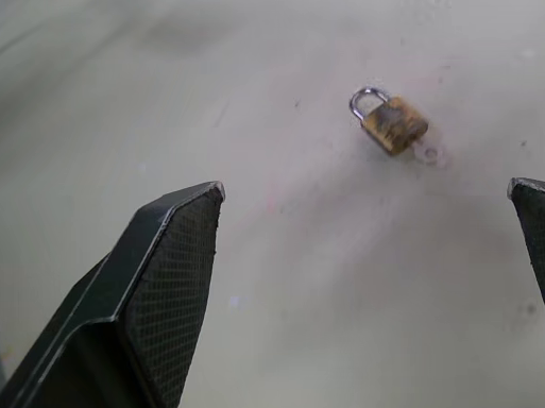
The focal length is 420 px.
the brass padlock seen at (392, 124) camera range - 19.5 centimetres
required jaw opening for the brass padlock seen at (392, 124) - 2.3 centimetres
